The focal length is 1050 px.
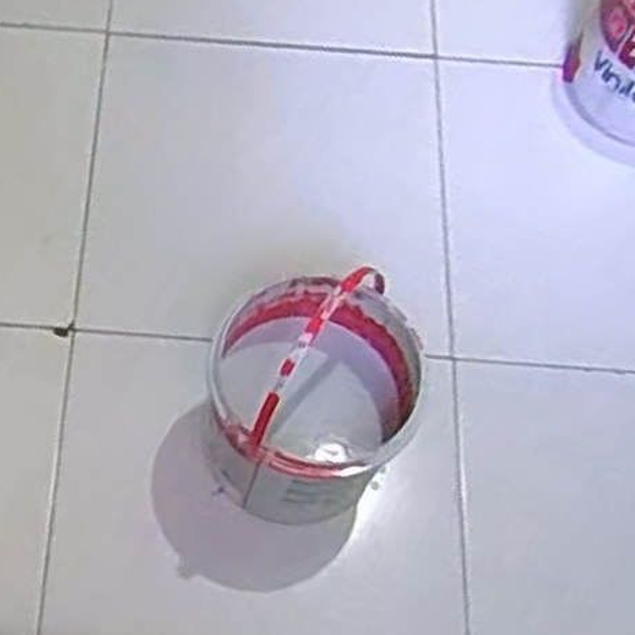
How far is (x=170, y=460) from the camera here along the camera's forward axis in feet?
3.434

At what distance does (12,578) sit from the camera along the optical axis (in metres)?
0.991

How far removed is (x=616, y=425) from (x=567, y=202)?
32.6cm

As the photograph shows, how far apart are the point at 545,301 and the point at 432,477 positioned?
0.368 metres

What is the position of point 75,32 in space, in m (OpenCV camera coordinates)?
(-0.295, -0.349, 1.257)

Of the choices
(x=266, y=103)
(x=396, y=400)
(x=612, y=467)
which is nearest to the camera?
(x=396, y=400)

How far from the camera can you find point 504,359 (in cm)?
117.2

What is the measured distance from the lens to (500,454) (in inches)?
44.59

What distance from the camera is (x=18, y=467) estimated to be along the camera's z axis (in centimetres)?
104.3

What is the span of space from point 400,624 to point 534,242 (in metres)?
0.560

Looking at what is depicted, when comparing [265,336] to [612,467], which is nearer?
[265,336]

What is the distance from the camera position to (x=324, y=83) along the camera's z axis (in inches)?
50.71

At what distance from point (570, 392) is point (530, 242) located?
0.282 m

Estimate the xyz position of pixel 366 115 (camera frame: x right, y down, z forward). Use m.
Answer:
(0.056, -0.242, 1.279)

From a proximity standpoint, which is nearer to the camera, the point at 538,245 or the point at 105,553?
the point at 105,553

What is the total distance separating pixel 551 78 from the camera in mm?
1328

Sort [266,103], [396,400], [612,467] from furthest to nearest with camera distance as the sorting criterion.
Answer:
1. [266,103]
2. [612,467]
3. [396,400]

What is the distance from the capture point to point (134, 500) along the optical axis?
103.1cm

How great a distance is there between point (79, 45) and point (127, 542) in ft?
2.004

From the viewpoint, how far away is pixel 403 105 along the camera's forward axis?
1.281m

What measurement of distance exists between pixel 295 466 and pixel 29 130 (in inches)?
22.56

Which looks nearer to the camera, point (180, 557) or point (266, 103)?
point (180, 557)

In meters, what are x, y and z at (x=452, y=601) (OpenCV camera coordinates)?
(0.129, 0.277, 1.047)
